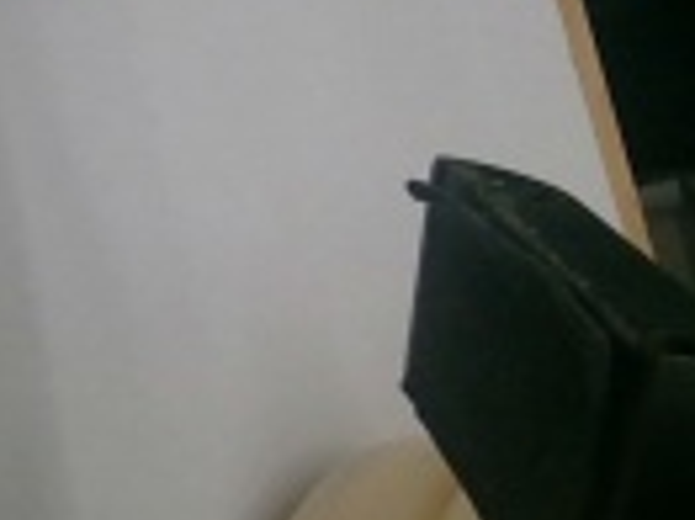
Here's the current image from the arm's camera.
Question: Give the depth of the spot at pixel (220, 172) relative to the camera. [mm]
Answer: 230 mm

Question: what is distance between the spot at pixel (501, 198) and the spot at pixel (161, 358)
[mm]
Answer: 113 mm

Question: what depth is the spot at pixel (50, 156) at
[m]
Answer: 0.190 m

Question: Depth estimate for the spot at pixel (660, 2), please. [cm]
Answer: 166.0 cm

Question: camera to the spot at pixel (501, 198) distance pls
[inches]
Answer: 4.0 in

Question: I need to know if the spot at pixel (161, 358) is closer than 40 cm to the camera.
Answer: yes

